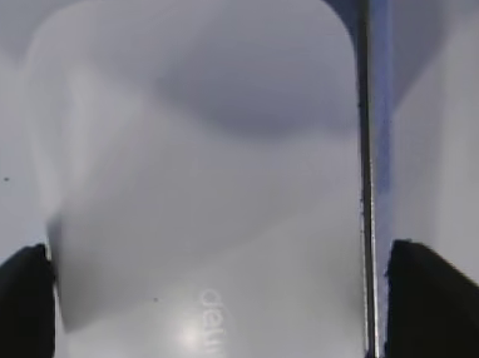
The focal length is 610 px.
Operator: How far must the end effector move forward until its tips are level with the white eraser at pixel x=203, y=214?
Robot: 7 millimeters ahead.
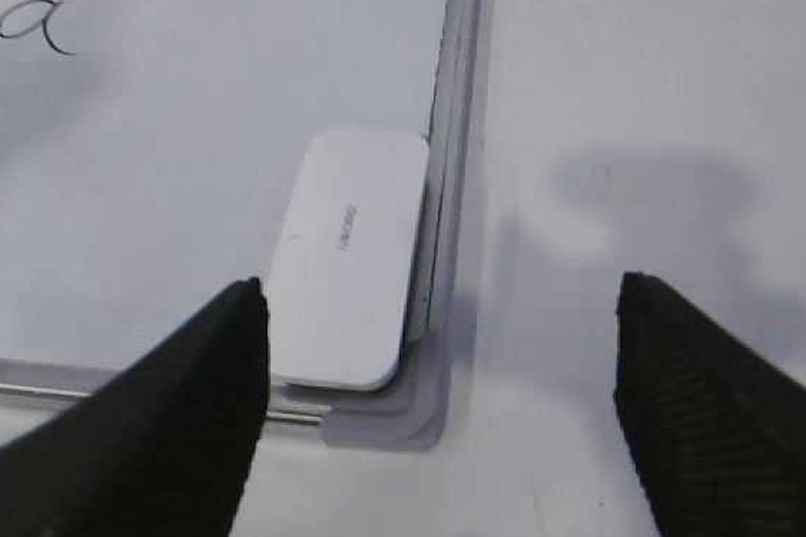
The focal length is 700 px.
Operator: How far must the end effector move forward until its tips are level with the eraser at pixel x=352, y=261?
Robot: 163 millimeters ahead.
